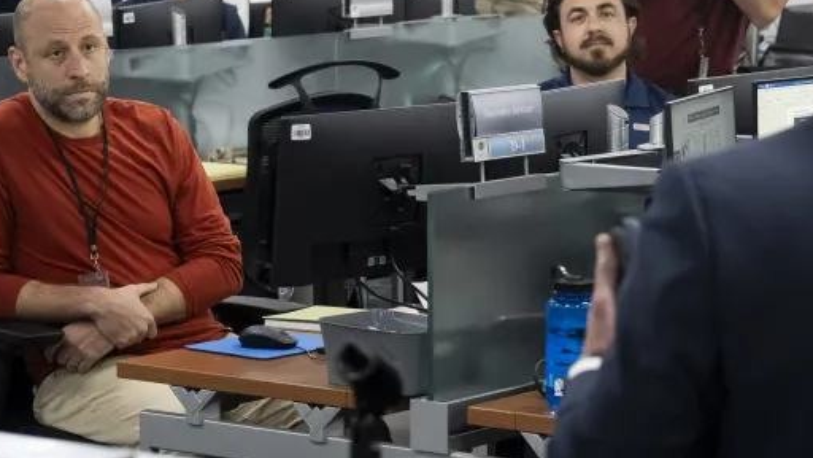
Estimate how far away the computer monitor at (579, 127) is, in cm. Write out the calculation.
Endpoints: (619, 83), (534, 169)
Actual size ≈ 22.8 cm
Apparent size = sqrt((619 - 534)^2 + (169 - 83)^2) = 121 px
Focal length ≈ 2470 px
Depth = focal length * actual size / apparent size = 2470 * 22.8 / 121 = 465.4 cm
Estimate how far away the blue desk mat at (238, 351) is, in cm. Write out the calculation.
Endpoints: (187, 346), (322, 346)
Actual size ≈ 23.2 cm
Apparent size = 322 - 187 = 135 px
Depth = focal length * actual size / apparent size = 2470 * 23.2 / 135 = 424.5 cm
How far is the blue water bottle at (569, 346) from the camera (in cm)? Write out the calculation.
Endpoints: (573, 270), (550, 407)
Actual size ≈ 21.5 cm
Apparent size = sqrt((573 - 550)^2 + (407 - 270)^2) = 139 px
Depth = focal length * actual size / apparent size = 2470 * 21.5 / 139 = 382.1 cm
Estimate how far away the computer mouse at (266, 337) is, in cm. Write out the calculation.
Endpoints: (236, 335), (295, 339)
Actual size ≈ 10.1 cm
Apparent size = sqrt((295 - 236)^2 + (339 - 335)^2) = 59 px
Depth = focal length * actual size / apparent size = 2470 * 10.1 / 59 = 422.8 cm
